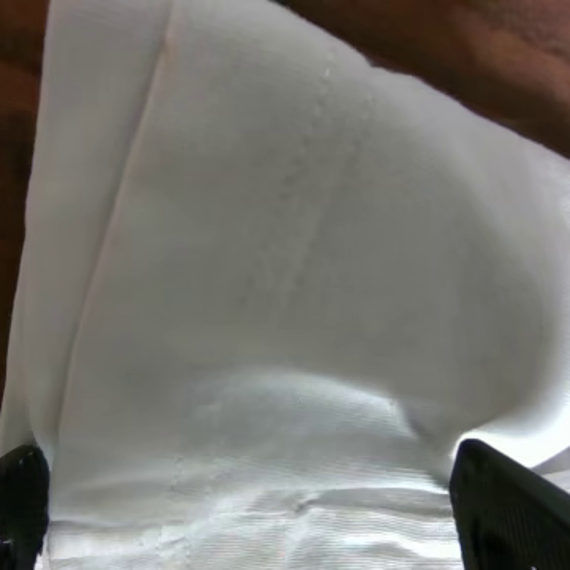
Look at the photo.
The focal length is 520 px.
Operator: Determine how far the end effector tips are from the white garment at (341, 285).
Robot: 3.9 centimeters
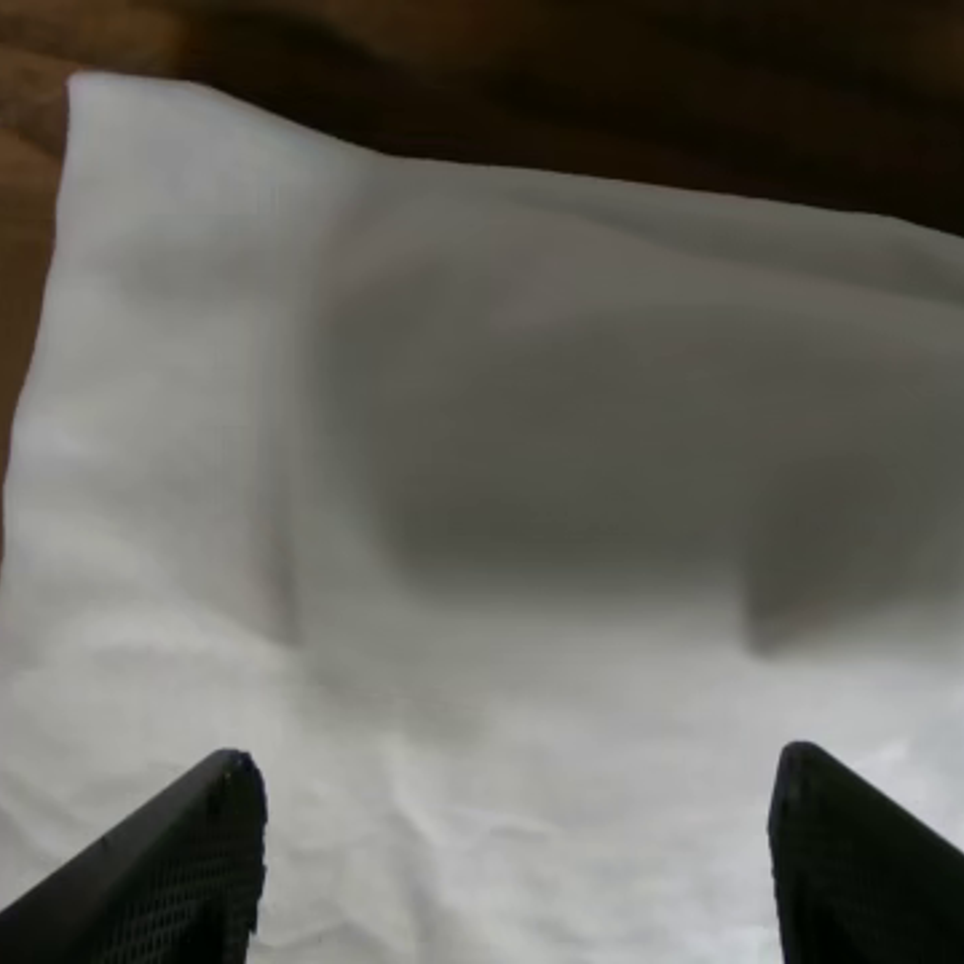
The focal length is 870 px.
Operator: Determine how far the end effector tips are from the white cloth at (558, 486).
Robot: 5.5 centimeters
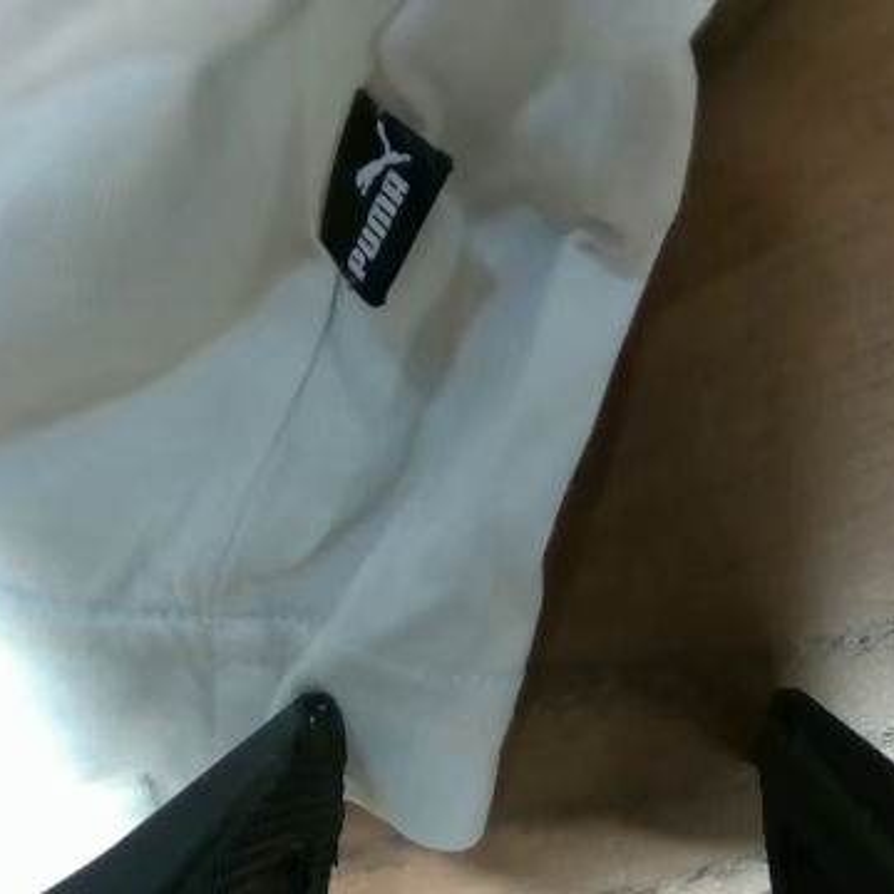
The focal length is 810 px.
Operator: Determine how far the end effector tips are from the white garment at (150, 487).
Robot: 5.2 centimeters
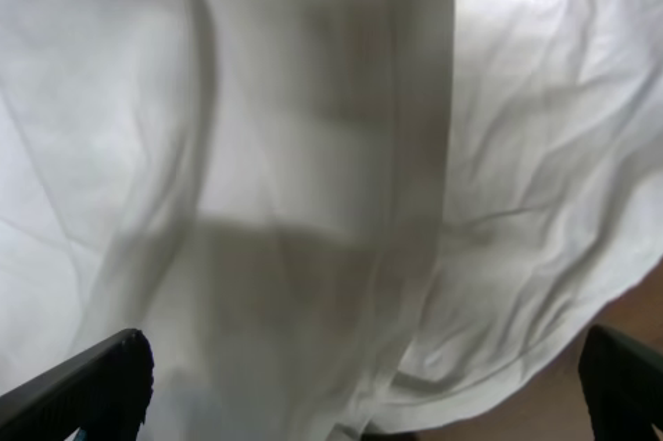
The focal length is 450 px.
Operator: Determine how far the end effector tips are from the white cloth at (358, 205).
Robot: 11.9 centimeters
